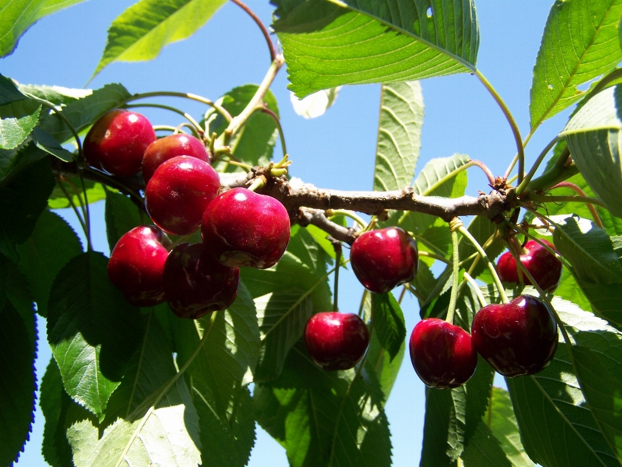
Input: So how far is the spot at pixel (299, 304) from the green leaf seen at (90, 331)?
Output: 10.8 cm
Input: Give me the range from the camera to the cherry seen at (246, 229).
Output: 23.1 cm
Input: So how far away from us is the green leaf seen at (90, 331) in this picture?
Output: 25.4 cm
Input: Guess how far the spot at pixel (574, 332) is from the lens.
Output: 27.4 cm
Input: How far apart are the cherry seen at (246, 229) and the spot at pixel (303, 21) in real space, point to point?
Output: 6.5 cm
